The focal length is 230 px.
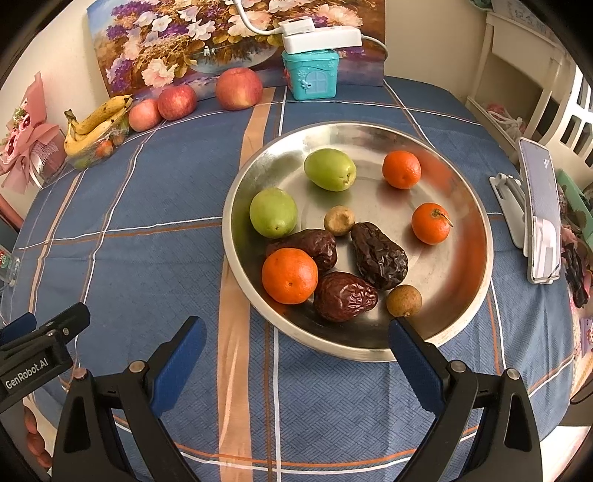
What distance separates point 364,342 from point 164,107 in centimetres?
45.1

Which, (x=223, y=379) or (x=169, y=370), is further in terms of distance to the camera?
(x=223, y=379)

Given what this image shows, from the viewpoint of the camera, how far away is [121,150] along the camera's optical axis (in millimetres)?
309

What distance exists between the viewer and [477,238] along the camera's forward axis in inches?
6.09

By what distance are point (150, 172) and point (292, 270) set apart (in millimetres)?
268

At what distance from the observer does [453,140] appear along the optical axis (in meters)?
0.250

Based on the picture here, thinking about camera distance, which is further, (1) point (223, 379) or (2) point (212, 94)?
(2) point (212, 94)

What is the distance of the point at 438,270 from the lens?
169 millimetres

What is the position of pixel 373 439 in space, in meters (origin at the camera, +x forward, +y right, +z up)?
(0.115, 0.056, -0.133)

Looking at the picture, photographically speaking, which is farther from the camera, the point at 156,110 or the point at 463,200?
the point at 156,110

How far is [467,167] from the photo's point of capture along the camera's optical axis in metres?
0.224

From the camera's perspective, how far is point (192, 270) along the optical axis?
0.618ft

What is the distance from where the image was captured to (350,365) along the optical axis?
144 millimetres

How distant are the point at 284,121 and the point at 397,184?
172 millimetres

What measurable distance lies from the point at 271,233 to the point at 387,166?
0.130 metres

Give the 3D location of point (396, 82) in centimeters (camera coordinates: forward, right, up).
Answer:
(34.7, 21.5, 36.9)

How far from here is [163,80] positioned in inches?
11.78
